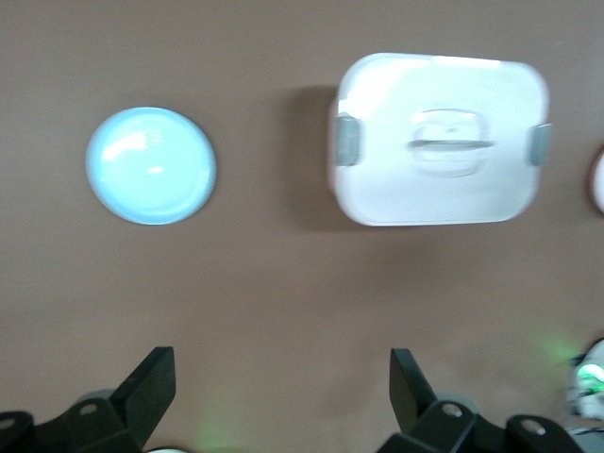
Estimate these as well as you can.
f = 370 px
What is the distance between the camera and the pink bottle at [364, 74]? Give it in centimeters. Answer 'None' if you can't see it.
None

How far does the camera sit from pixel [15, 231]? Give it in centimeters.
57.2 cm

